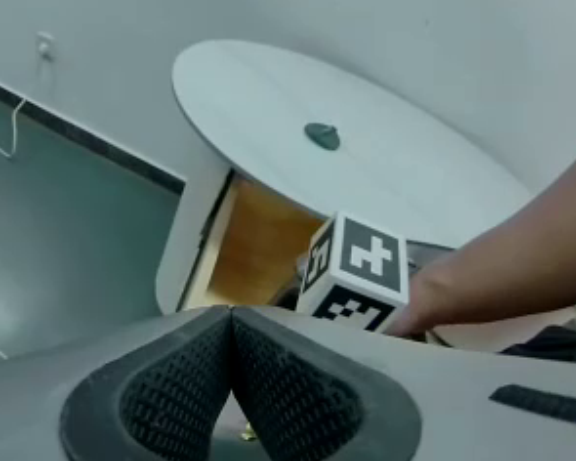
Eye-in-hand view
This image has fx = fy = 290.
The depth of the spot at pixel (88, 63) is 0.827 m.
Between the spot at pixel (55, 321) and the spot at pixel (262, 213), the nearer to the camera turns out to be the spot at pixel (262, 213).
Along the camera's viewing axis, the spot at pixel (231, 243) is 0.536 m out.
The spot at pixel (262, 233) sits 0.551 m from the camera.
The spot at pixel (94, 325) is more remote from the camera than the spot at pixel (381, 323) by 0.573 m.
